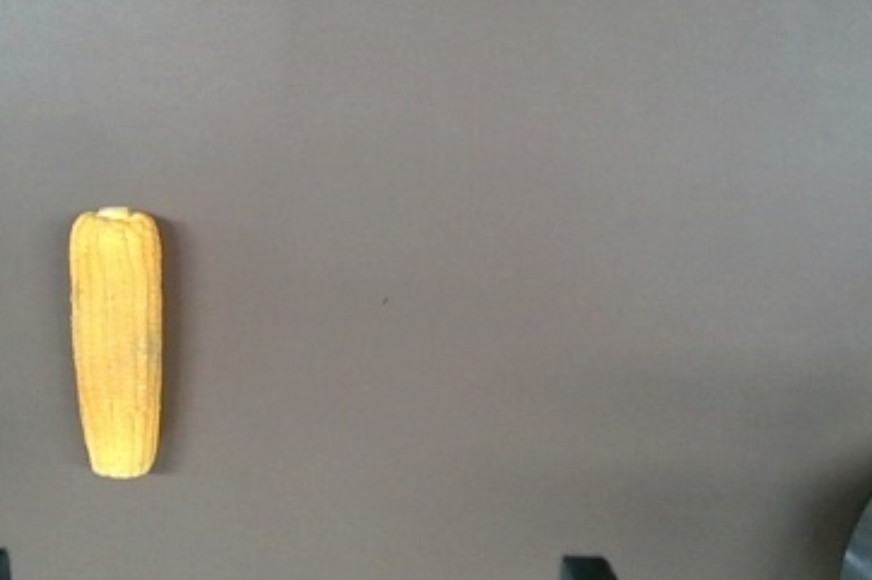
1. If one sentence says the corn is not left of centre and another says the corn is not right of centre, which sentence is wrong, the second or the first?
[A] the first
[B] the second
[A] the first
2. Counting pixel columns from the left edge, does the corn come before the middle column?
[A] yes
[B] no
[A] yes
